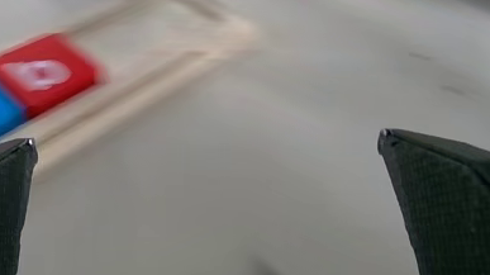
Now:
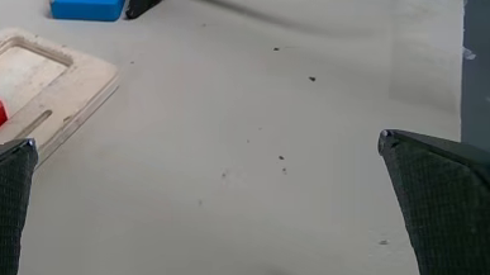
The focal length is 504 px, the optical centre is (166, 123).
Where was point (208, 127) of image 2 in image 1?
[342, 106]
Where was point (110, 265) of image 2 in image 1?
[238, 194]
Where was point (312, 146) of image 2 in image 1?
hidden
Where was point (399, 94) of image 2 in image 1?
out of view
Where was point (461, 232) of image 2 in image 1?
on the gripper
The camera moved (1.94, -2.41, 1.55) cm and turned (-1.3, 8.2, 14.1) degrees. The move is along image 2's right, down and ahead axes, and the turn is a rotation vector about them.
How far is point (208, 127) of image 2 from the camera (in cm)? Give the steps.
Match in image 1: (342, 106)
Lens distortion: small
With the camera's turn undone = (342, 106) rotated by (1.3, -8.2, -14.1) degrees = (255, 63)
Disparity in y = 63 − 127 = -64 px
Pixels from centre = 63 − 123 = -60 px
Depth = (focal length × move down − pixels from centre × move ahead) ÷ disparity = (504 × (-2.41) − (-60) × 1.55) ÷ (-64) = (-1214.64 − (-93)) ÷ (-64) = -1121.64 ÷ (-64) = 17.5 cm
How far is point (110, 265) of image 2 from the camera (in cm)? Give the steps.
Match in image 1: (238, 194)
Lens distortion: small
With the camera's turn undone = (238, 194) rotated by (1.3, -8.2, -14.1) degrees = (179, 171)
Disparity in y = 171 − 265 = -94 px
Pixels from centre = 171 − 123 = 48 px
Depth = (focal length × move down − pixels from centre × move ahead) ÷ disparity = (504 × (-2.41) − 48 × 1.55) ÷ (-94) = (-1214.64 − 74.4) ÷ (-94) = -1289.04 ÷ (-94) = 13.7 cm
